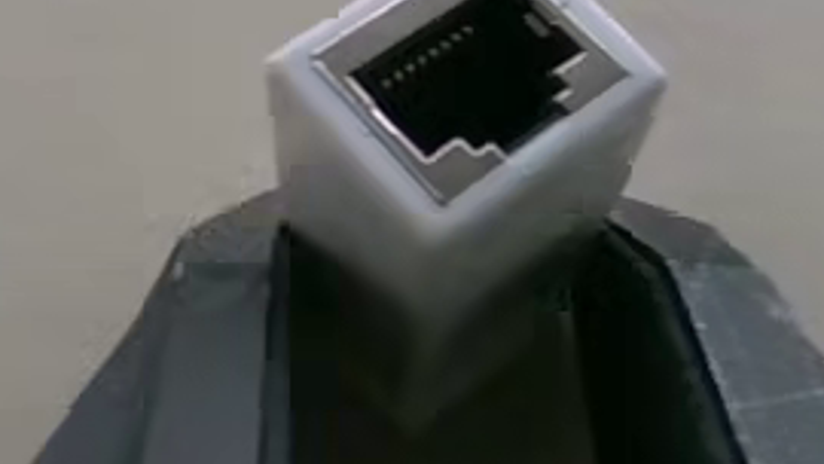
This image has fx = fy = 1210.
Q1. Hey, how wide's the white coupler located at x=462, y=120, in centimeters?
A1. 2.4cm.

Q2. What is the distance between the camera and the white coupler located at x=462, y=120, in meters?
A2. 0.082m.

